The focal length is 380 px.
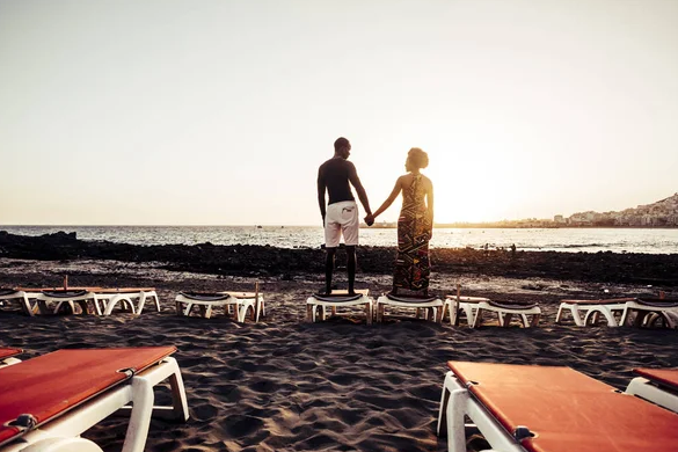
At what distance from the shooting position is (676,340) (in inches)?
217

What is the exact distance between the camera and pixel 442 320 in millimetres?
6501

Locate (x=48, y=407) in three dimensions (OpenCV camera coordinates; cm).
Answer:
(-128, 80, 168)

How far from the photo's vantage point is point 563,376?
2.39 m

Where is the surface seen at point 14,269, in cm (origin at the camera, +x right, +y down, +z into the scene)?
(-1601, 216, 1891)

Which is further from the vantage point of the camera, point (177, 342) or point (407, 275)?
point (407, 275)

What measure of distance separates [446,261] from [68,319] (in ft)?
68.3

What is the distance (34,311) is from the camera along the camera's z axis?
6.91 m

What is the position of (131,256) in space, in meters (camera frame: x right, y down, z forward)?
(-14.20, 2.12, 26.17)

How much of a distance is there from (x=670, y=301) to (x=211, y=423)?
690 cm

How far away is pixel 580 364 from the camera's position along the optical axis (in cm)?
435

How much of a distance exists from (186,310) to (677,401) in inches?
267

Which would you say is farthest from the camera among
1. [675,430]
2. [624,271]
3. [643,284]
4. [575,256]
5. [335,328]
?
[575,256]

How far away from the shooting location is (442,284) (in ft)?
49.1

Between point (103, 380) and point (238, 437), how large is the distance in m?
1.11

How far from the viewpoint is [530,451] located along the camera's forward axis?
1.42m

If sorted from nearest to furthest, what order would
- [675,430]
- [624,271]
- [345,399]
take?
[675,430] → [345,399] → [624,271]

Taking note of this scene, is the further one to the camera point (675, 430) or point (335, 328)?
point (335, 328)

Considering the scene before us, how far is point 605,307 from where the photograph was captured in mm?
6312

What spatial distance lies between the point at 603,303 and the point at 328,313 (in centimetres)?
491

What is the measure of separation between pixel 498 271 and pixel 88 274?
19.8 meters

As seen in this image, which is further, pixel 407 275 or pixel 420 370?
pixel 407 275

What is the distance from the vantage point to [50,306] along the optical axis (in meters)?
7.47
